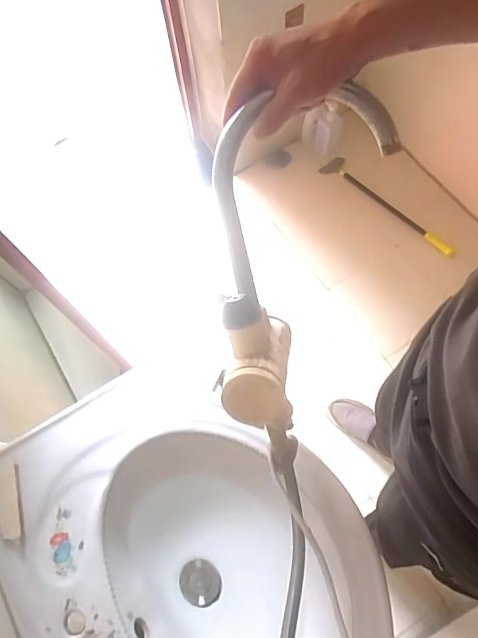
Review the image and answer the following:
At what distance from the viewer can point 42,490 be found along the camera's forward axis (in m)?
0.62

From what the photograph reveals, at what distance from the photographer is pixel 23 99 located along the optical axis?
5.790 feet

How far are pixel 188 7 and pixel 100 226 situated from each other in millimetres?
993

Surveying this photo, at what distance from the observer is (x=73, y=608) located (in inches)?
22.74

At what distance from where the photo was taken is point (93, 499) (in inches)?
24.70

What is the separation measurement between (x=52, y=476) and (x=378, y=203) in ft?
4.82

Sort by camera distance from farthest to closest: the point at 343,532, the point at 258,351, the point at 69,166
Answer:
1. the point at 69,166
2. the point at 343,532
3. the point at 258,351

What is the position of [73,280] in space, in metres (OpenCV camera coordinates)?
(-0.750, -0.177, 2.047)

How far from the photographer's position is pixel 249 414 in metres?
0.46

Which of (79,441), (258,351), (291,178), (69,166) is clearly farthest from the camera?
(69,166)

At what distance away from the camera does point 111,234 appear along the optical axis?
200.7cm

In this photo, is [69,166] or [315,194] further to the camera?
[69,166]

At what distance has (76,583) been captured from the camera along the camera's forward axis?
1.927 ft

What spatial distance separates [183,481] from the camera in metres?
0.69

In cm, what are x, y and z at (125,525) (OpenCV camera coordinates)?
(-16.5, 30.0, 65.5)

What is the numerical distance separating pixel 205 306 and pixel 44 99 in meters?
1.06

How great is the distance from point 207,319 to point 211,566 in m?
1.49

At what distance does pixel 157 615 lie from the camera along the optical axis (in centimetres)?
64.2

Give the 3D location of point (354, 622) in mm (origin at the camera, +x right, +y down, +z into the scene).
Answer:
(132, 346, 513)

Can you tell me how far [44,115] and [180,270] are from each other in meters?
0.83

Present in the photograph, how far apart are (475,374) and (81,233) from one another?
6.318 feet

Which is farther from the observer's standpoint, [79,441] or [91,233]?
[91,233]

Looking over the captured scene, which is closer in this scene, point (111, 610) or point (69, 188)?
point (111, 610)
